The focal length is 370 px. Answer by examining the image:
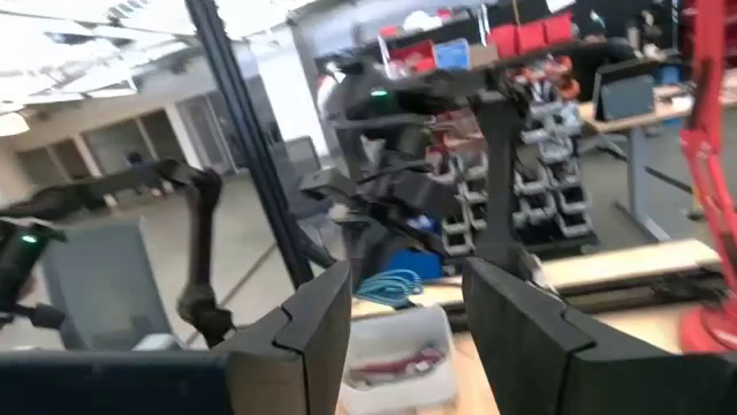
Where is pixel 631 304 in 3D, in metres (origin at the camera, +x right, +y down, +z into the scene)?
(0.437, 0.158, 0.616)

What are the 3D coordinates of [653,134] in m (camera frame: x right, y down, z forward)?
(2.931, -0.783, 3.806)

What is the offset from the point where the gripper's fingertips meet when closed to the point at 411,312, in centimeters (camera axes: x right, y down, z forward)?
(6.0, 15.7, 52.6)

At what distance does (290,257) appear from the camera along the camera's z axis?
671 mm

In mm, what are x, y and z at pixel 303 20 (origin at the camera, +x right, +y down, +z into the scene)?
(-796, -2265, 4418)

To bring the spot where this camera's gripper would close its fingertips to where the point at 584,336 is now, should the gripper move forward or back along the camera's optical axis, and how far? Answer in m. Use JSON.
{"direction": "back", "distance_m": 0.048}

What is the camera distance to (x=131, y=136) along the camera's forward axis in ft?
16.018

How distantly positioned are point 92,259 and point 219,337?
757mm

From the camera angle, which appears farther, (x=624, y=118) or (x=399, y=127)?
(x=624, y=118)

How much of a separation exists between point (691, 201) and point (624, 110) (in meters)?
1.094

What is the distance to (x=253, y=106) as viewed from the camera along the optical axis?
60.2cm

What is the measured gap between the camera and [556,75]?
6.488 ft

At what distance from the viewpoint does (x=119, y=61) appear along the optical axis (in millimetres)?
4599

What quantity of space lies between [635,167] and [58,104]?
6.247 m

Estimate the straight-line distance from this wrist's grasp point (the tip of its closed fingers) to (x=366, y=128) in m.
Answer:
0.308

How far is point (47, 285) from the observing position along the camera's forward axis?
126.8cm

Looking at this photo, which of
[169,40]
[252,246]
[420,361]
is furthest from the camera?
[169,40]

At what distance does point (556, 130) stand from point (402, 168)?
1911mm

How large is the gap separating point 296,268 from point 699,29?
0.666 m

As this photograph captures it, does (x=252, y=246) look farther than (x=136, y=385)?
Yes

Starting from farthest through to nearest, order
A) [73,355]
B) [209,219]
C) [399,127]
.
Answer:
[209,219] > [399,127] > [73,355]

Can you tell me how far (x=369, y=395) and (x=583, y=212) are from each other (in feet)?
6.799

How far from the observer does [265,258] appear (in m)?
3.683

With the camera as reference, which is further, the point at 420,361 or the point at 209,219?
the point at 209,219

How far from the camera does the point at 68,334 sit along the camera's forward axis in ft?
4.253

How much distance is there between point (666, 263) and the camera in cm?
68.3

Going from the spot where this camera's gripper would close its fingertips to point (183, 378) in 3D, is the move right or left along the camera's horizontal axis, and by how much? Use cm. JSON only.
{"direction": "left", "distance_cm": 2.8}
